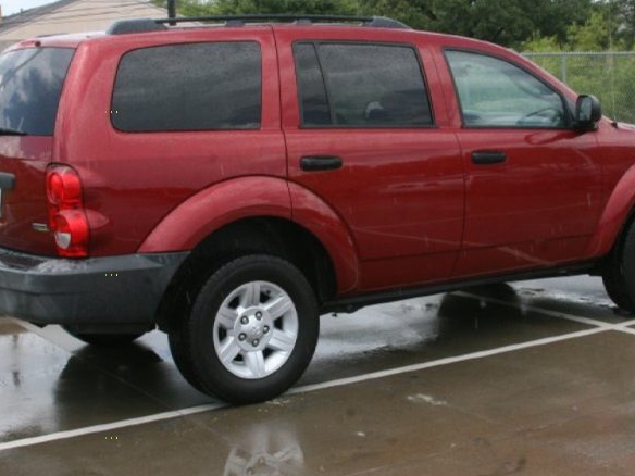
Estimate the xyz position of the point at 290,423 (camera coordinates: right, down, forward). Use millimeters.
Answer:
(-136, 947, 5315)

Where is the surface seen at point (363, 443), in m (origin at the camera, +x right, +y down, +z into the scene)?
(0.22, 0.99, 4.98)

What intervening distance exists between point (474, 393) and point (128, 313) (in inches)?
76.5

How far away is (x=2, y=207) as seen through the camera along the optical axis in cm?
547

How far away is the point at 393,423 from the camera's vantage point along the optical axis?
5.27 meters

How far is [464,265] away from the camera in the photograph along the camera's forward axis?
6.36m

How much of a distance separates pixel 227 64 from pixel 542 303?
137 inches

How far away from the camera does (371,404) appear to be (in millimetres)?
5586

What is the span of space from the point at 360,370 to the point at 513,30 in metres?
51.9

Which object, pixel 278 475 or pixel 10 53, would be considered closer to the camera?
pixel 278 475

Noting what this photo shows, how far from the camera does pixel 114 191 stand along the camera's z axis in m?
5.10

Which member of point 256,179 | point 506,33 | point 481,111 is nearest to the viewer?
point 256,179

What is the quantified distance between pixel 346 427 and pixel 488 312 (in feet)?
8.90

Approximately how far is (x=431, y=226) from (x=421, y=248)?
141mm

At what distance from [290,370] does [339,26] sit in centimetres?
203

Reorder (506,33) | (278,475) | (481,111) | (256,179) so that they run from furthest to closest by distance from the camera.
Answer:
(506,33), (481,111), (256,179), (278,475)

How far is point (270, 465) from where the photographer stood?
4727 mm

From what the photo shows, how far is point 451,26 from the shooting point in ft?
182

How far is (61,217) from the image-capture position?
5.06 m

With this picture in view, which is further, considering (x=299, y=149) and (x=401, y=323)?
(x=401, y=323)

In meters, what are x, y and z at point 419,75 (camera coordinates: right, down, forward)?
(0.61, -0.98, 6.21)

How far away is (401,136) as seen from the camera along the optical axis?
19.7ft

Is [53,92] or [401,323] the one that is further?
[401,323]
